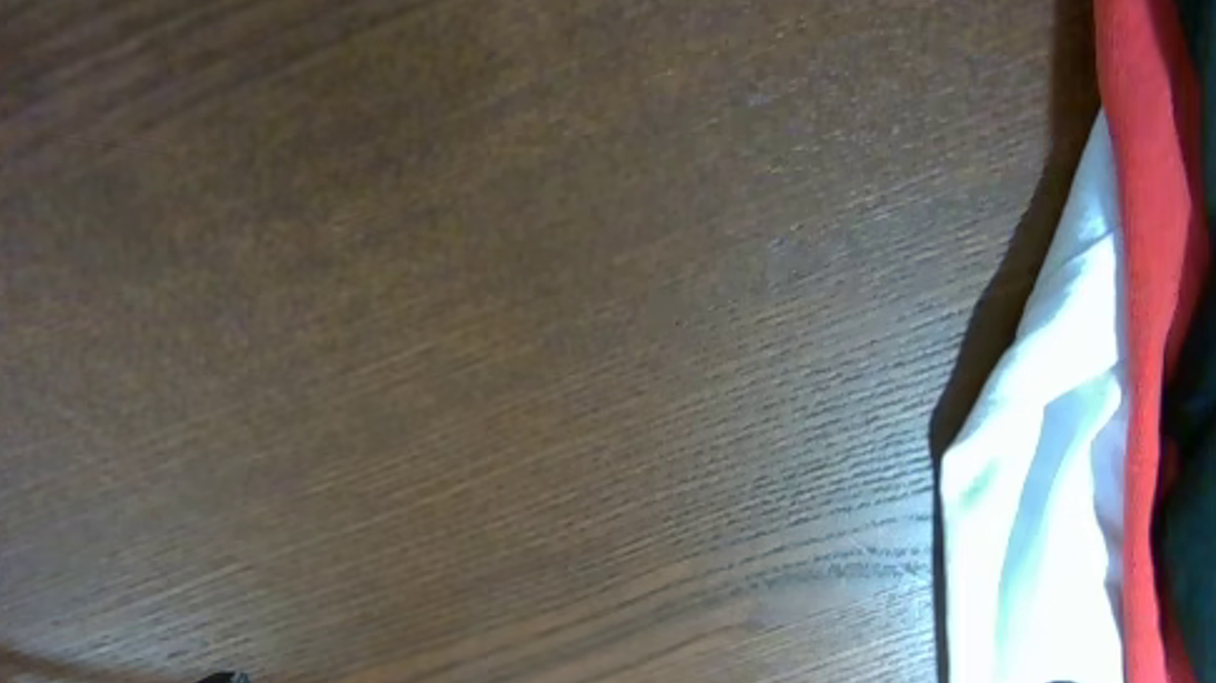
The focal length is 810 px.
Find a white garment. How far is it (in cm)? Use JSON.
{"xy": [1034, 461], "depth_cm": 21.2}
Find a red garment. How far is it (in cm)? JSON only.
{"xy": [1144, 66], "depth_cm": 17.3}
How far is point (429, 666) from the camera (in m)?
0.229
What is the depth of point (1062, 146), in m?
0.192
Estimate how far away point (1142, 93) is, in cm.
17.4
